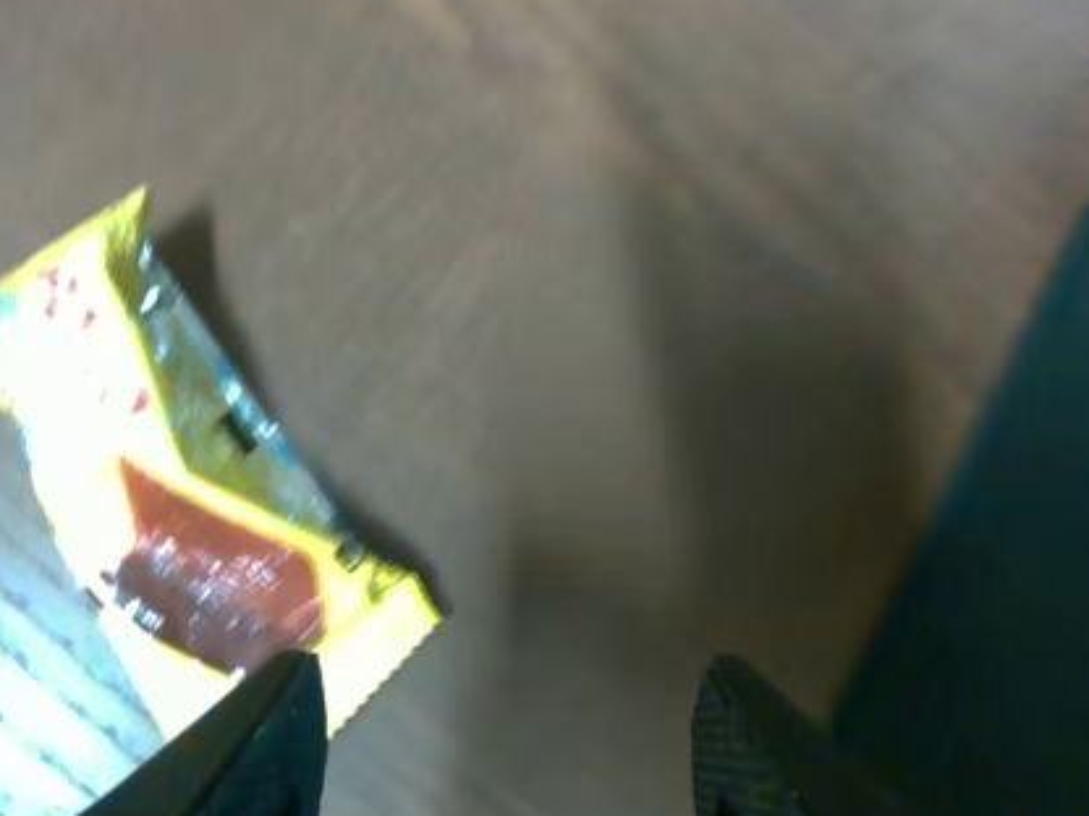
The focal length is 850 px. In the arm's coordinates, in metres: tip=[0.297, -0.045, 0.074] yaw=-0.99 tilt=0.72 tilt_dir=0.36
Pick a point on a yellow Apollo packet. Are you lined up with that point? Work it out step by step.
Yellow Apollo packet: pixel (221, 566)
Where the gripper would land if lowered straight down: (417, 656)
Gap right in the picture ≈ -0.037 m
Gap up in the picture ≈ 0.016 m
Picture right, in the arm's axes = (cos(yaw), sin(yaw)) = (cos(-0.99), sin(-0.99)) = (0.549, -0.836)
Picture up, in the arm's axes = (-sin(yaw), cos(yaw)) = (0.836, 0.549)
Move = gap right × picture right + gap up × picture up = -0.037 × (0.549, -0.836) + 0.016 × (0.836, 0.549) = (-0.007, 0.040) m
Goal = tip + move = (0.297, -0.045) + (-0.007, 0.040) = (0.290, -0.005) m
Distance to move = √((-0.007)² + 0.040²) = 0.041 m
Lined up (within 0.02 m)? 0.041 ≥ 0.02, so no
